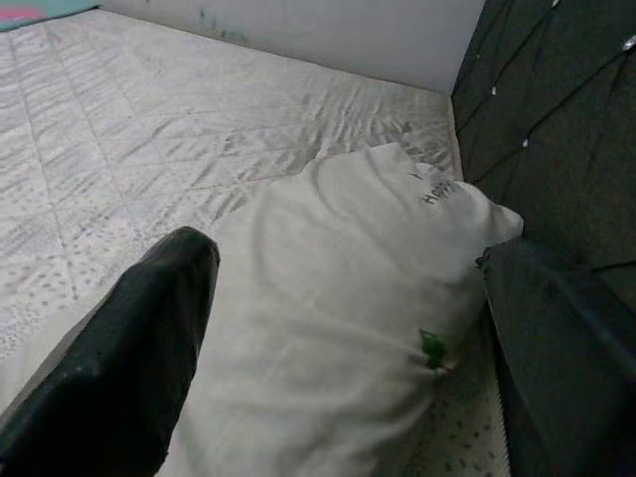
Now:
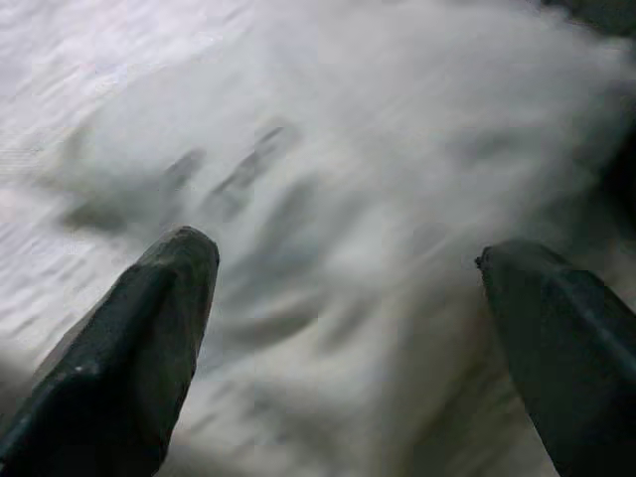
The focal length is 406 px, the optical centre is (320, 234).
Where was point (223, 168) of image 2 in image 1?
hidden
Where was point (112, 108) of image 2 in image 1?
hidden
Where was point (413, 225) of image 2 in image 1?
out of view
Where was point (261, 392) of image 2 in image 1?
out of view
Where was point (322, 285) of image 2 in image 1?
out of view
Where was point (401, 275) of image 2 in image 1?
out of view
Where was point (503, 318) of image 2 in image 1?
on the gripper
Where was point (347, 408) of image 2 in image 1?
out of view
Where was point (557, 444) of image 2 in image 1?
on the gripper
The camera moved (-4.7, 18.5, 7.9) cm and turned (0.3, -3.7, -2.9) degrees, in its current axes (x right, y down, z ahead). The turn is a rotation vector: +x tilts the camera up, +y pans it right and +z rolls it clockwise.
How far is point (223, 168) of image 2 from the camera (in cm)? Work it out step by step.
Same point in image 1: hidden, so can't triangulate
Estimated depth ~ 22.7 cm
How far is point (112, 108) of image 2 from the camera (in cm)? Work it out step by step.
Same point in image 1: hidden, so can't triangulate
Estimated depth ~ 30.8 cm
